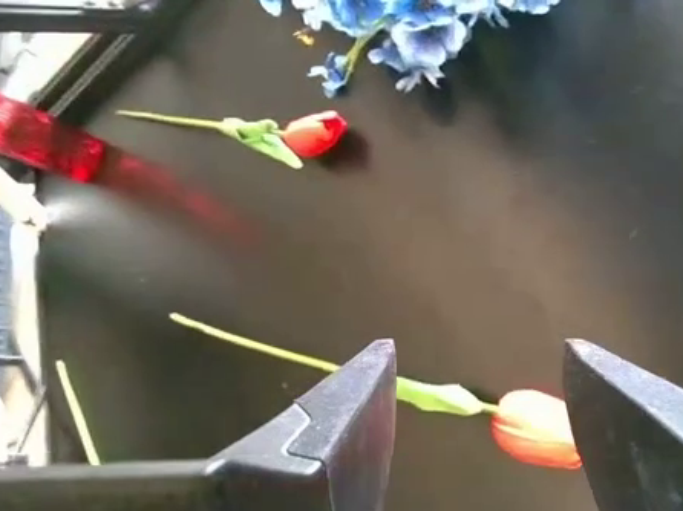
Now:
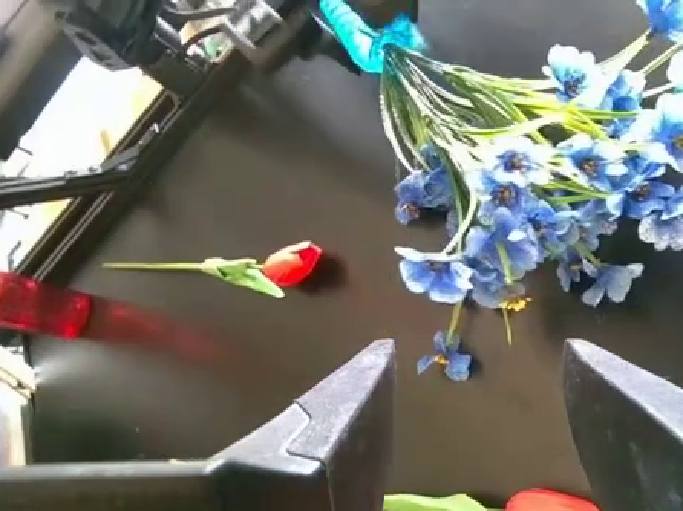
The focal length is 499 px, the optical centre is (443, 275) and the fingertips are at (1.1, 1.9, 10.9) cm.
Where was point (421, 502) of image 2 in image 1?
[415, 388]
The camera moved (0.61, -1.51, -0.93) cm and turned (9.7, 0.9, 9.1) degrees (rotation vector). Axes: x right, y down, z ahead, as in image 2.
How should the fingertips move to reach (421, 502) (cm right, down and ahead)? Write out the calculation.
Same point in image 1: (415, 388)
Lens distortion: small, but the shift is too small to rely on once the turn is undone
Depth ≈ 28.1 cm
Right of the camera = (x − centre x) × depth ÷ focal length = (421 − 443) × 28.1 ÷ 499 = -1.2 cm
Down from the camera = (y − centre y) × depth ÷ focal length = (502 − 275) × 28.1 ÷ 499 = 12.8 cm
Offset = (right, down, depth) − fingertips = (-1.2, 12.8, 28.1) − (1.1, 1.9, 10.9) = (-2.3, 10.9, 17.2) cm
Between the fingers? no
